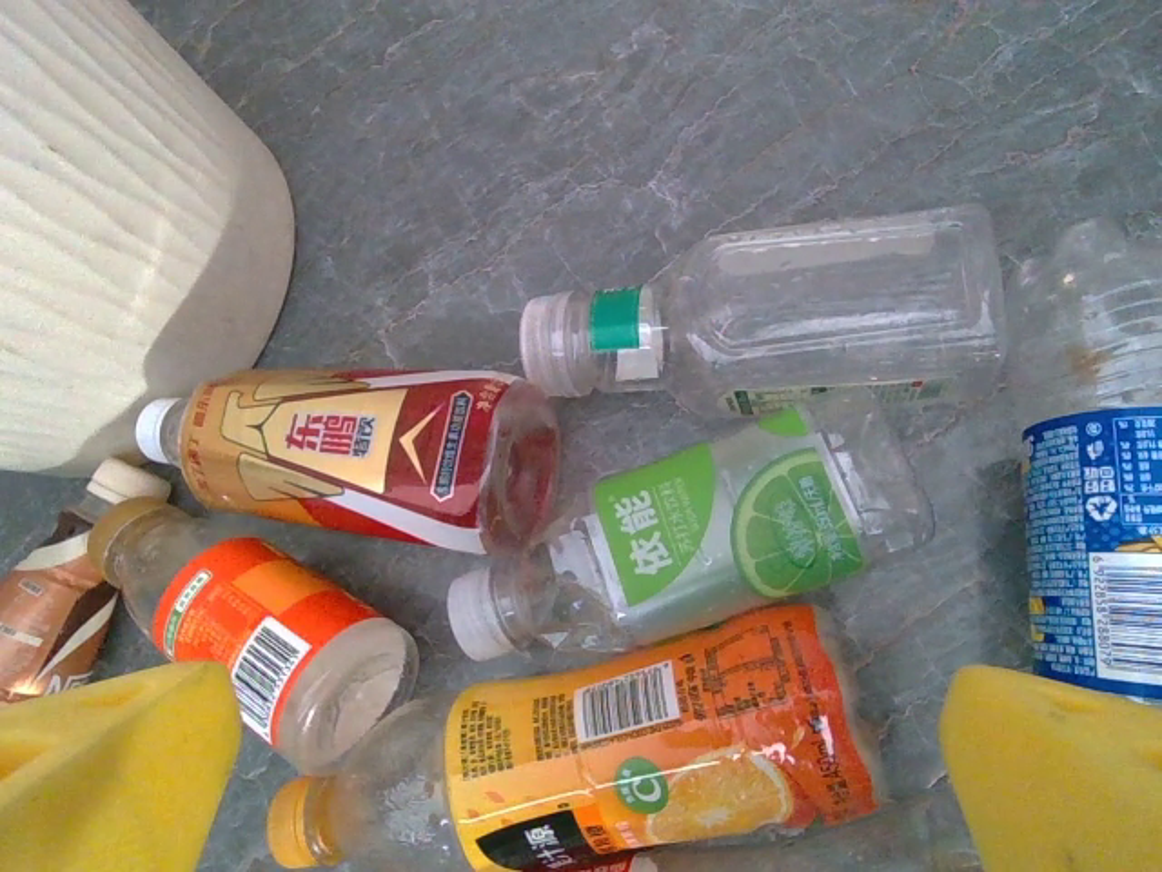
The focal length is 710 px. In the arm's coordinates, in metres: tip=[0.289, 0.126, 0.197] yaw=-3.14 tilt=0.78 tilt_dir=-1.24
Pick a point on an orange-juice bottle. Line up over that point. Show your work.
Orange-juice bottle: at (719, 731)
Spot straight below the gripper: (722, 660)
Offset right in the image ≈ -0.002 m
Offset up in the image ≈ -0.020 m
Image right, in the arm's axes = (cos(yaw), sin(yaw)) = (cos(-3.14), sin(-3.14)) = (-1.000, -0.002)
Image up, in the arm's axes = (-sin(yaw), cos(yaw)) = (0.002, -1.000)
Move = offset right × image right + offset up × image up = -0.002 × (-1.000, -0.002) + (-0.020) × (0.002, -1.000) = (0.002, 0.020) m
Target = tip + move = (0.289, 0.126) + (0.002, 0.020) = (0.291, 0.146) m
Distance to move = √(0.002² + 0.020²) = 0.02010 m
Lined up already (within 0.02 m)? 0.02010 ≥ 0.02, so no
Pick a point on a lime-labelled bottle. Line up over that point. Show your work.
Lime-labelled bottle: at (776, 509)
Spot straight below the gripper: (722, 660)
Offset right in the image ≈ 0.018 m
Offset up in the image ≈ 0.043 m
Image right, in the arm's axes = (cos(yaw), sin(yaw)) = (cos(-3.14), sin(-3.14)) = (-1.000, -0.002)
Image up, in the arm's axes = (-sin(yaw), cos(yaw)) = (0.002, -1.000)
Move = offset right × image right + offset up × image up = 0.018 × (-1.000, -0.002) + 0.043 × (0.002, -1.000) = (-0.018, -0.043) m
Target = tip + move = (0.289, 0.126) + (-0.018, -0.043) = (0.271, 0.083) m
Distance to move = √((-0.018)² + (-0.043)²) = 0.047 m
Lined up already (within 0.02 m)? 0.047 ≥ 0.02, so no
